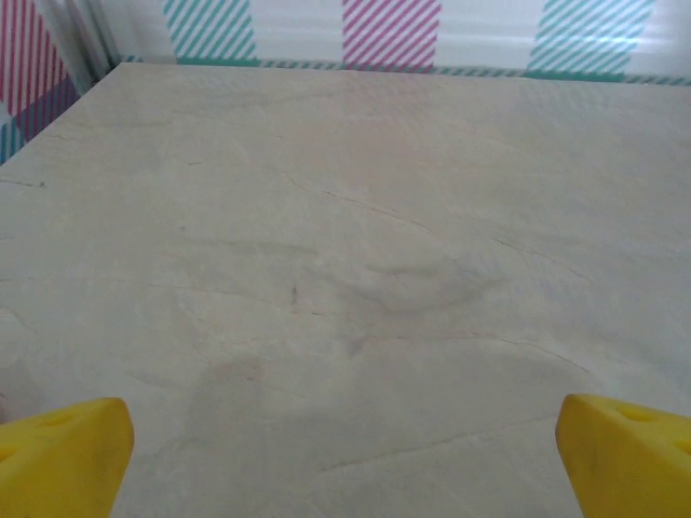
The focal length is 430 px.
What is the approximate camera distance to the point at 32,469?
6.6 cm

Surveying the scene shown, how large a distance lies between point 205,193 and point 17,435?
0.670ft

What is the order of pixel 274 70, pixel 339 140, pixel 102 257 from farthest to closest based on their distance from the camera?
pixel 274 70, pixel 339 140, pixel 102 257

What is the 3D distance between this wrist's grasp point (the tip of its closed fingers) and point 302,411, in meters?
0.080

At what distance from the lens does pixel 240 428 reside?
16.3 cm

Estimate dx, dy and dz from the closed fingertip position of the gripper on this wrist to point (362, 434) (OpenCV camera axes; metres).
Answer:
(0.008, 0.031, 0.069)

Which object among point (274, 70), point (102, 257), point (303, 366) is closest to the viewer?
point (303, 366)

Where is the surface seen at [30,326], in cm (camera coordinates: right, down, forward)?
(-14.5, 3.1, 19.7)

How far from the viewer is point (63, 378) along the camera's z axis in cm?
17.9

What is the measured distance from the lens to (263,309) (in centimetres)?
20.2

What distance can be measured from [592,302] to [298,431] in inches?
5.89

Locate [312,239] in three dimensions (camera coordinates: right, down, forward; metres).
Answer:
(-0.015, -0.012, 0.234)

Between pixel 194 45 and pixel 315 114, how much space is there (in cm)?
18.5

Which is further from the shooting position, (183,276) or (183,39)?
(183,39)

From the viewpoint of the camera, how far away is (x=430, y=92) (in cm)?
35.1

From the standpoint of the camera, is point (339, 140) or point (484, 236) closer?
point (484, 236)

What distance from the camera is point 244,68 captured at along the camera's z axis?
0.389 meters

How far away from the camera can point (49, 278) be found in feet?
0.714

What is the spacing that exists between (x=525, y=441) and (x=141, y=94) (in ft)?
1.229

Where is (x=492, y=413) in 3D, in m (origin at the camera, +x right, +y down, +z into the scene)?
(0.060, 0.060, 0.166)

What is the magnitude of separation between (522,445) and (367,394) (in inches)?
2.39

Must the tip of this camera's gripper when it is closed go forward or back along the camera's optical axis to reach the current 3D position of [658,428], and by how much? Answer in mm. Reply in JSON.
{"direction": "back", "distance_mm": 20}

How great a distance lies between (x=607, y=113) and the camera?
32.3cm

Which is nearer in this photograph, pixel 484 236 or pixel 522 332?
pixel 522 332

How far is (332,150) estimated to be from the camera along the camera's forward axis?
0.294 metres

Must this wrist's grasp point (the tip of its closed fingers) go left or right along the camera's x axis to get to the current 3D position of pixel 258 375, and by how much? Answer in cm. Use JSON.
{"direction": "left", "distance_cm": 3.5}

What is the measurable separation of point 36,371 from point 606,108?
40.8 centimetres
